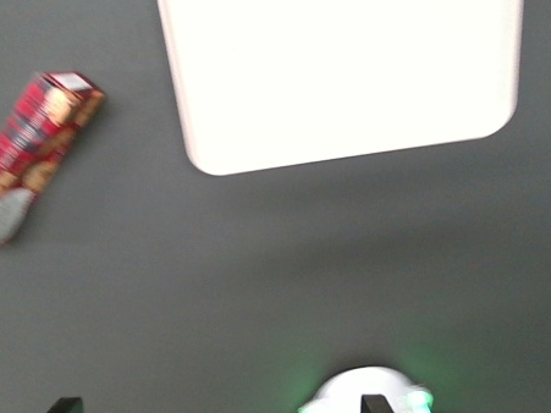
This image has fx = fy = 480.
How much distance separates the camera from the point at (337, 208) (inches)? About 23.4 in.
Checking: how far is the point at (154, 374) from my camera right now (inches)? About 25.9 in.
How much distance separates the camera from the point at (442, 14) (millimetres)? About 529 mm.
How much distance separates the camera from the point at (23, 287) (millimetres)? About 608 mm.
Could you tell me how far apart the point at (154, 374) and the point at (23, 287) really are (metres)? About 0.215 m.
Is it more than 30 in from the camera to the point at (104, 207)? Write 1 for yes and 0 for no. 0
